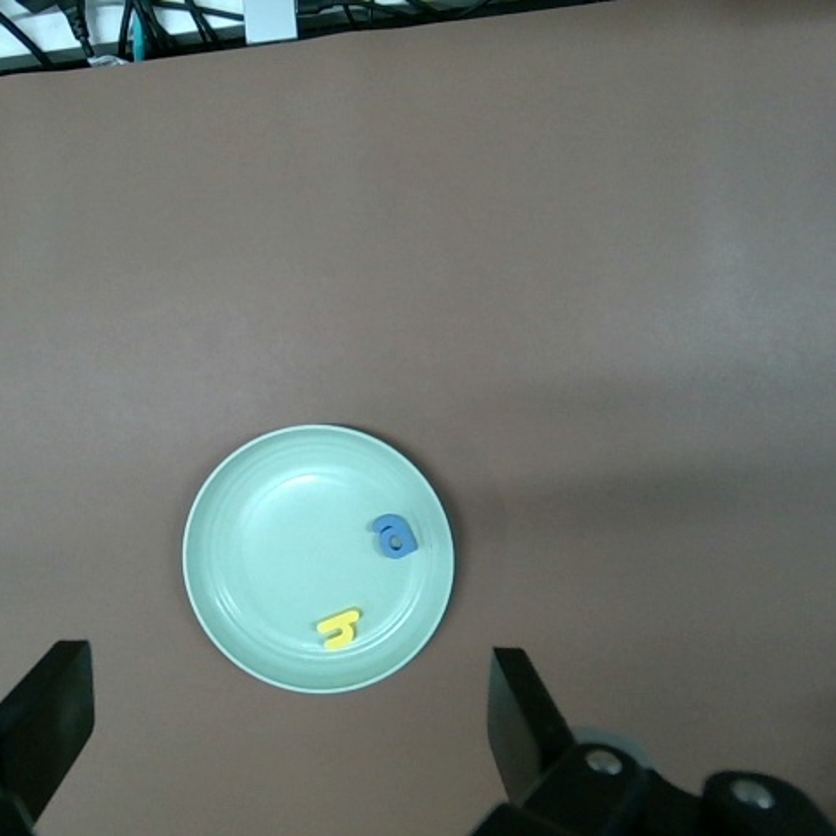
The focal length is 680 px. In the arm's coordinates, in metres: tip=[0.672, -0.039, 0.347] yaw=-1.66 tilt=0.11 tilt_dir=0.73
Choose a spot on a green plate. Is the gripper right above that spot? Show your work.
Green plate: at (284, 552)
Where the gripper would land: (358, 500)
Error right in the picture ~ -0.058 m
Error up in the picture ~ -0.040 m
Picture right, in the arm's axes = (cos(yaw), sin(yaw)) = (cos(-1.66), sin(-1.66)) = (-0.089, -0.996)
Picture up, in the arm's axes = (-sin(yaw), cos(yaw)) = (0.996, -0.089)
Move = error right * picture right + error up * picture up = -0.058 * (-0.089, -0.996) + (-0.040) * (0.996, -0.089) = (-0.035, 0.061) m
Goal = tip + move = (0.672, -0.039) + (-0.035, 0.061) = (0.637, 0.022) m
Distance to move = sqrt((-0.035)**2 + 0.061**2) = 0.070 m
Lined up (within 0.02 m)? 0.070 >= 0.02, so no
